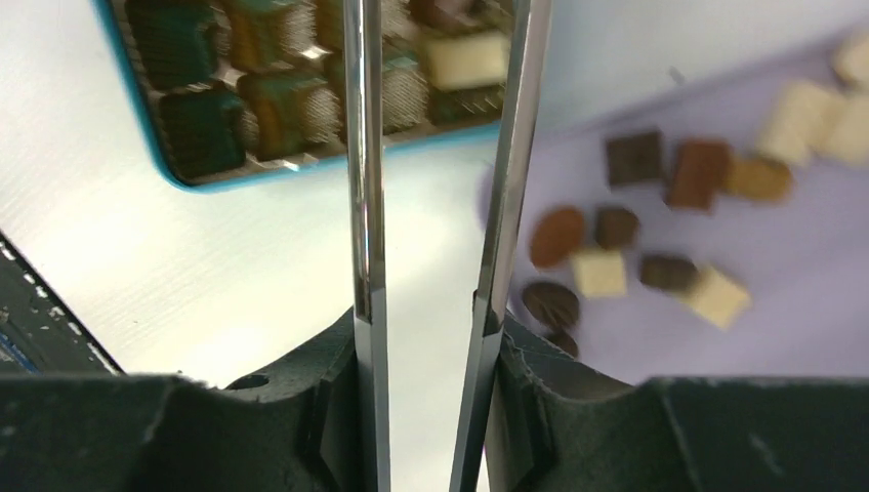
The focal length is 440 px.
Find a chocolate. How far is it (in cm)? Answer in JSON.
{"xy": [550, 301], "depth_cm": 24.6}
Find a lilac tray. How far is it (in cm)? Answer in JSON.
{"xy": [791, 246], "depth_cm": 23.2}
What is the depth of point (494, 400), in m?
0.096
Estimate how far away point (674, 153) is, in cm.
22.0
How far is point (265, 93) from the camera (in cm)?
21.5
